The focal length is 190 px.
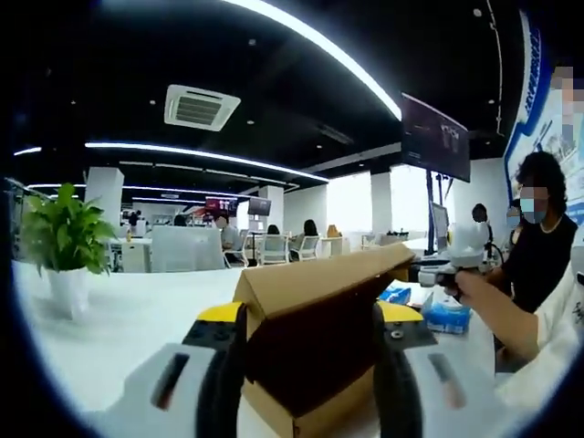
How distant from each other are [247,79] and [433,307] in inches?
106.13

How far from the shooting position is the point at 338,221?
225.28 inches

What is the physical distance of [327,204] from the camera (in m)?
5.977

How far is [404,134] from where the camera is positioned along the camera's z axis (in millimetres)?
712

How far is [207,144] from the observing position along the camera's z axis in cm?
333.4

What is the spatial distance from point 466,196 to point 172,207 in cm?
819.8

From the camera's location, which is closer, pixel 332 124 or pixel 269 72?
pixel 269 72

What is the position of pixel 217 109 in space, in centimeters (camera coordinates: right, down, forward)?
(-116.0, -148.4, 200.7)

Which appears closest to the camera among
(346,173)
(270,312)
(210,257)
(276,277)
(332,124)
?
(270,312)

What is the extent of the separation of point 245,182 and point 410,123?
5833mm

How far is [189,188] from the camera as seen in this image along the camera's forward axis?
5.407 meters

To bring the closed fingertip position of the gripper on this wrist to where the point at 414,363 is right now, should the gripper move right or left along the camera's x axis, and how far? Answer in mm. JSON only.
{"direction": "right", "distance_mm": 41}

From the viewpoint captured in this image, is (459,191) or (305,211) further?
(305,211)

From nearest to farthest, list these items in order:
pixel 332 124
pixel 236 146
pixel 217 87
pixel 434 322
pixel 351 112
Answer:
pixel 434 322
pixel 217 87
pixel 351 112
pixel 332 124
pixel 236 146

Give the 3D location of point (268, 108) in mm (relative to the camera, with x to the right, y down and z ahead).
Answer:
(-573, -1758, 2551)

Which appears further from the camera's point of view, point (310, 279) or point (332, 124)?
point (332, 124)

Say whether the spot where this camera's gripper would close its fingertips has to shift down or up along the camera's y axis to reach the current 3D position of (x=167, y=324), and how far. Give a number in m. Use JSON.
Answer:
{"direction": "down", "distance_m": 0.201}

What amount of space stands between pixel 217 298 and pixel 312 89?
8.774 ft

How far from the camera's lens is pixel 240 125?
289.5 cm

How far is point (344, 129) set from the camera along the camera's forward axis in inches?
131.78

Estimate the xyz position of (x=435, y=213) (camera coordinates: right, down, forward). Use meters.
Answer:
(0.631, -0.039, 0.777)

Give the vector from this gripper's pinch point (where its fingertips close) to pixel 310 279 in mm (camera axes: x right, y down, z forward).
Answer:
(6, -7, 15)

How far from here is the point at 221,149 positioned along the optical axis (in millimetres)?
3642

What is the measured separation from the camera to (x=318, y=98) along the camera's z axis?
2.394 metres

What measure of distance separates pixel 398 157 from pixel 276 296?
16.779 feet

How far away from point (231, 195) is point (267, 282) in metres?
6.355

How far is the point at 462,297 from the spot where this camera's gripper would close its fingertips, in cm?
32.4
